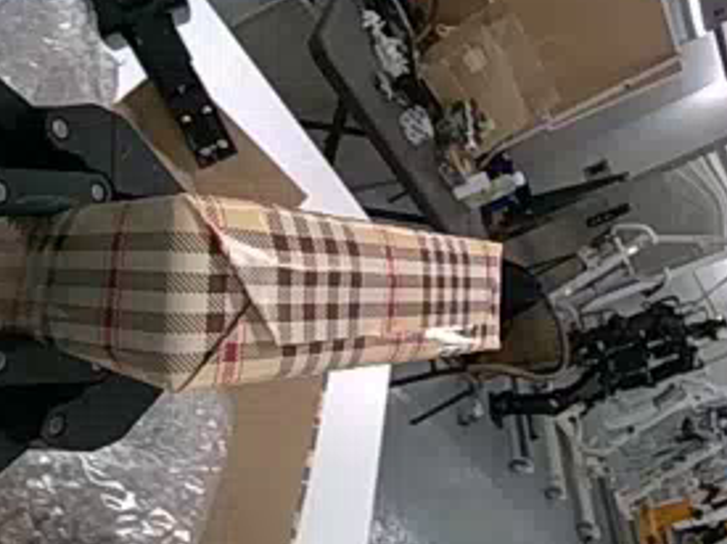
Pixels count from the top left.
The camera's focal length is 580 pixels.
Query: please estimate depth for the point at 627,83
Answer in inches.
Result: That's 131.6 in.
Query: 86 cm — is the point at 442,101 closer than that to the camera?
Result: no
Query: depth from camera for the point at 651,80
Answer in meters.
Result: Roughly 3.337 m from the viewpoint.
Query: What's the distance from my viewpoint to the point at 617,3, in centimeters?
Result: Looks like 303.9 cm.
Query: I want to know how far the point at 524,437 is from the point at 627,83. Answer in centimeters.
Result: Looks like 225.5 cm.
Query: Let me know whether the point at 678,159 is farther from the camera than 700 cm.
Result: no
